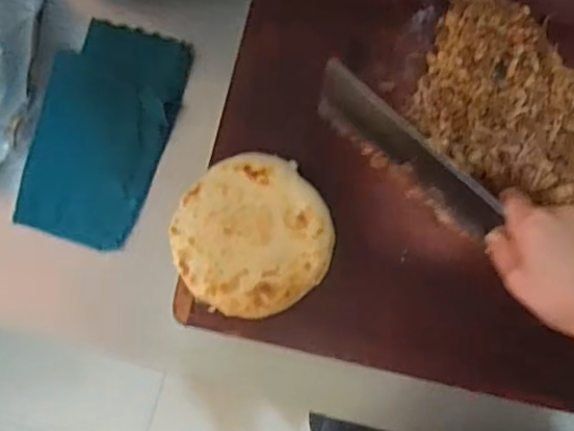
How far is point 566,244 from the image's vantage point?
37.0cm

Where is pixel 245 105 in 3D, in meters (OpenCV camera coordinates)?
(-0.028, -0.090, 0.556)

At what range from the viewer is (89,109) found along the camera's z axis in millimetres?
581

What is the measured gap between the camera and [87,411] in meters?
1.403

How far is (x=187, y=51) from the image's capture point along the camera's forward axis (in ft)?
1.921

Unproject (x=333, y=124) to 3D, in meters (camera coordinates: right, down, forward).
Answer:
(0.040, -0.071, 0.508)

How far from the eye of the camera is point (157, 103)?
0.576 meters

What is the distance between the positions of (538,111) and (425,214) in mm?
126

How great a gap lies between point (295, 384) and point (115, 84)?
2.617 ft

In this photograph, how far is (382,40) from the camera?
53.7cm

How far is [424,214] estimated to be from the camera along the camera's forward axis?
0.524 m

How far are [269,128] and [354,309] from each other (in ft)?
0.551

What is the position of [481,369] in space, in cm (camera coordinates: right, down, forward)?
(16.6, 13.2, 51.2)

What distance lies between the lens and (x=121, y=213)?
586 mm

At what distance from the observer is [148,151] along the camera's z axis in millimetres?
581

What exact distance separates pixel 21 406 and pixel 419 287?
44.39 inches

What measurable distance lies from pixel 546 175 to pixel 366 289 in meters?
0.180
